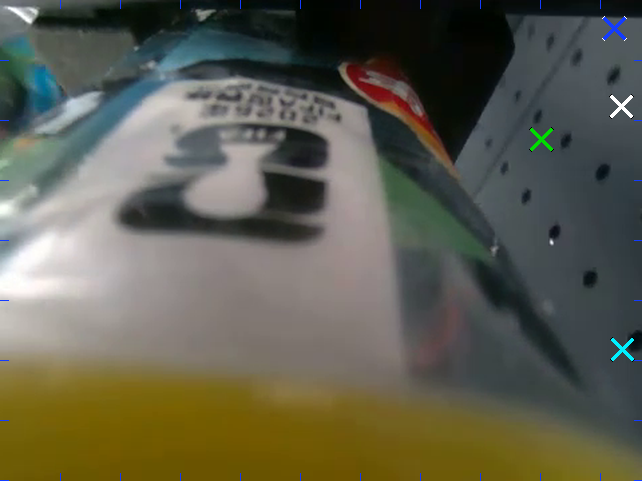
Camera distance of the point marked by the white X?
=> Roughly 13.7 cm.
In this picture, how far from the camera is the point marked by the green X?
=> I'd say 17.2 cm.
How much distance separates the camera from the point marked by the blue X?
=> The point marked by the blue X sits about 14.9 cm away.
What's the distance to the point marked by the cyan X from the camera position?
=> Estimated at 11.5 cm.
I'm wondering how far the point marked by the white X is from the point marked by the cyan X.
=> I get 7.8 cm.
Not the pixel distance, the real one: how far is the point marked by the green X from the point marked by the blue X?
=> ~4.4 cm
